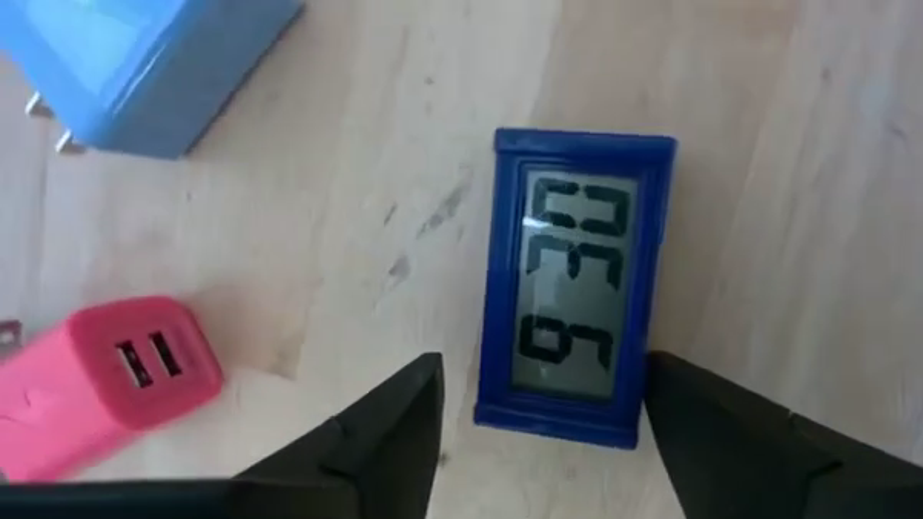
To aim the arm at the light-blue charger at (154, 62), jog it 85 millimeters to the left and 64 millimeters up.
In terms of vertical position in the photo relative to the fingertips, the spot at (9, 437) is further down.
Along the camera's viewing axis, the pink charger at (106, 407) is 109 millimeters out.
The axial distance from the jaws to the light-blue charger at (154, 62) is 21 millimeters.
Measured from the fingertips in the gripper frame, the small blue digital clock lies 6 millimeters to the right, 22 millimeters up and 6 millimeters back.
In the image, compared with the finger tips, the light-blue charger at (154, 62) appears higher.
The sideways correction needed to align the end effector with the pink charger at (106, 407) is 97 millimeters to the left.
